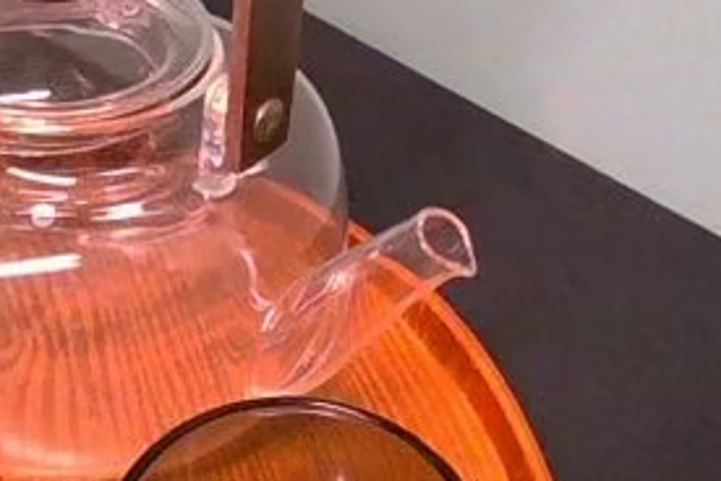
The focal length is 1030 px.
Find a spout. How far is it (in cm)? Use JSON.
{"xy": [361, 291], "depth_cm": 22.1}
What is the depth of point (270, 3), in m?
0.196
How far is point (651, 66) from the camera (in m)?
0.365
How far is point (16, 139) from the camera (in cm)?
21.9
